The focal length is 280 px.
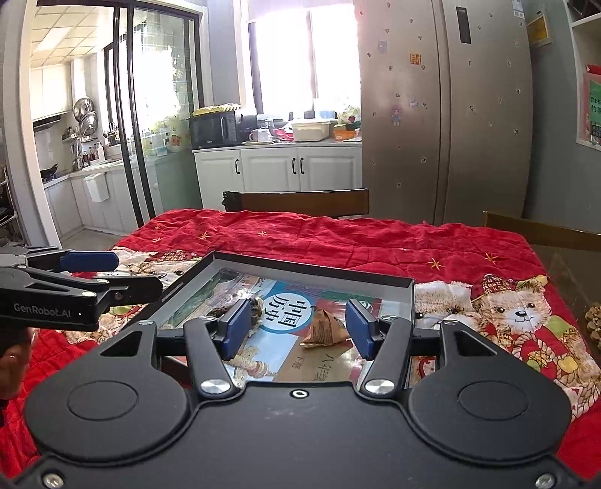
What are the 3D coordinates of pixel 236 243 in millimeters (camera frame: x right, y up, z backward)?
(-126, -13, -551)

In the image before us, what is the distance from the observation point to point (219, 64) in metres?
2.053

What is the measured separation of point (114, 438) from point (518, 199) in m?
1.586

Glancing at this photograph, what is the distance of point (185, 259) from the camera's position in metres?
0.508

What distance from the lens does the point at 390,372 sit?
0.061 metres

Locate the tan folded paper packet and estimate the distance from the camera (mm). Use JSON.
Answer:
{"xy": [323, 329], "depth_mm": 285}

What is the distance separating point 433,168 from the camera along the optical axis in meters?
1.219

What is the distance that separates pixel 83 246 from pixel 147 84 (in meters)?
2.002

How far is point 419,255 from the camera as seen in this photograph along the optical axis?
0.456 m

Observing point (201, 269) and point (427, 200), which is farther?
point (427, 200)

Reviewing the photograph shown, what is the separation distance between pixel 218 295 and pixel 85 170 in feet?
10.609

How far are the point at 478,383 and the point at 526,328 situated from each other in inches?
13.54

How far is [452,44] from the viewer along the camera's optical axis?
3.026ft

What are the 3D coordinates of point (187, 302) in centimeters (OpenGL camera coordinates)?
(-16.3, -9.6, -37.8)

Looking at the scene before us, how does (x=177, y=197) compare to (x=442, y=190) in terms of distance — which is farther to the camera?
(x=177, y=197)

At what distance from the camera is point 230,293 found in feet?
1.301

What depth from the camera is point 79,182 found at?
8.407ft

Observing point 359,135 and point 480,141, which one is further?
point 359,135
